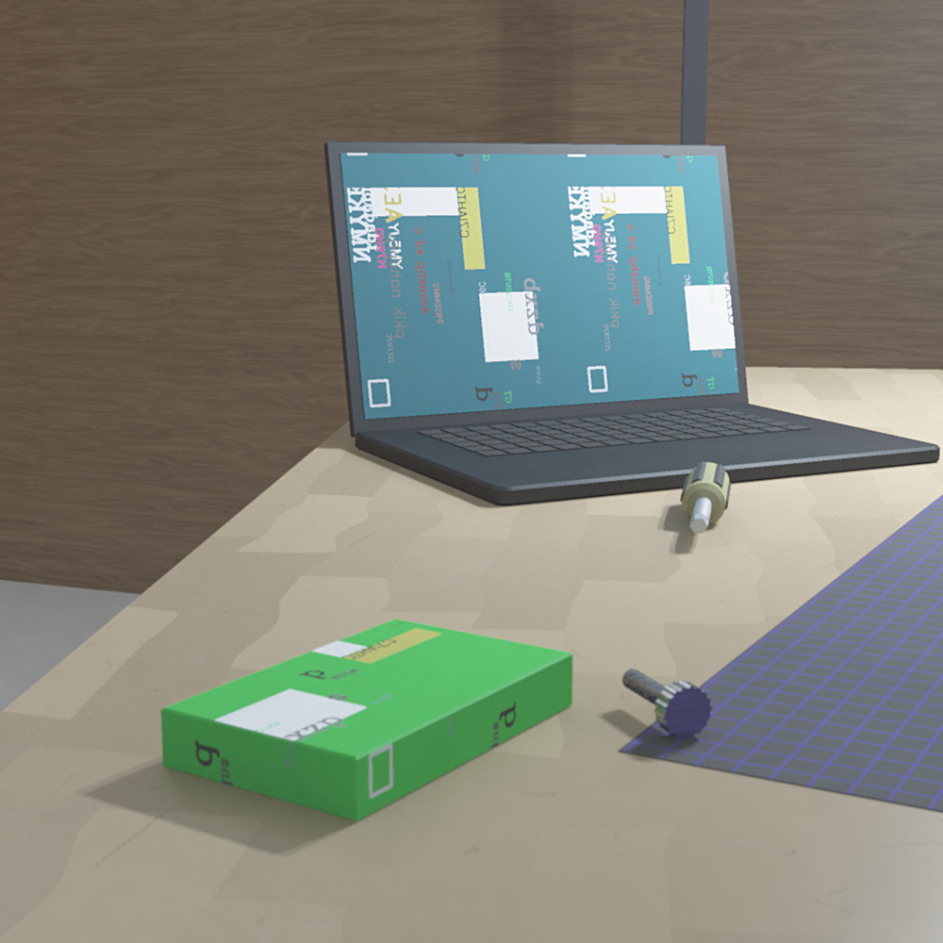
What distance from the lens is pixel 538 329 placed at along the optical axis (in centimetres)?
120.7

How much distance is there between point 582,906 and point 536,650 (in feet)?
0.551

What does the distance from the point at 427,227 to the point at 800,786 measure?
726 millimetres

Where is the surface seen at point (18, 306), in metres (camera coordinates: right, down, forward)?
(-1.074, -0.392, 3.773)

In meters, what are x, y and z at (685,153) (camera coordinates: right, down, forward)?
(0.171, -0.254, 1.272)

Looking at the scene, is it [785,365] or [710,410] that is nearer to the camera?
[710,410]

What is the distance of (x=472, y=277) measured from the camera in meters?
1.185

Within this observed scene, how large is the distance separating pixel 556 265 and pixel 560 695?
2.220ft

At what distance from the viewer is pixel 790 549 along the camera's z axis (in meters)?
0.840

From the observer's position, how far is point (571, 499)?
0.964 m

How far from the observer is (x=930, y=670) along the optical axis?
2.083 feet

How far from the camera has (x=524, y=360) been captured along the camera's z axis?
3.938ft

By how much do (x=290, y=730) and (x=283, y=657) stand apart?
0.482ft

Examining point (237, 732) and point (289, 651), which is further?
point (289, 651)

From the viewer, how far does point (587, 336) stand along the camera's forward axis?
1.225 m

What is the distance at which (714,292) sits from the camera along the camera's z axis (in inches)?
50.29

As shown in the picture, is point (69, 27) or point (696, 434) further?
point (69, 27)
